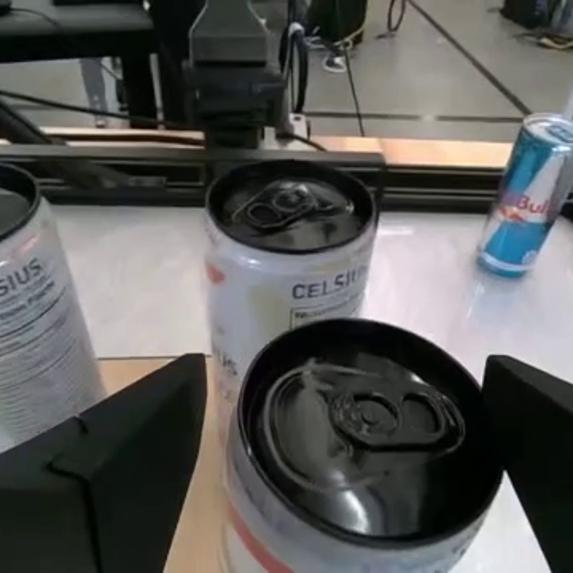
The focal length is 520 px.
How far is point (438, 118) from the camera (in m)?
2.786
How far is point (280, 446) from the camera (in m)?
0.098
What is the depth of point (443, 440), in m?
0.100
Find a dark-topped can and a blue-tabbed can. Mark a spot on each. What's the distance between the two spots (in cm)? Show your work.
Dark-topped can: at (292, 212), depth ≈ 16.7 cm
Blue-tabbed can: at (554, 137), depth ≈ 39.9 cm
Offset in the image plane ≈ 21.9 cm
Depth offset = 39.9 - 16.7 = 23.2 cm
Total distance = sqrt(offset in the image plane^2 + depth offset^2) = sqrt(21.9^2 + 23.2^2) = 31.9 cm
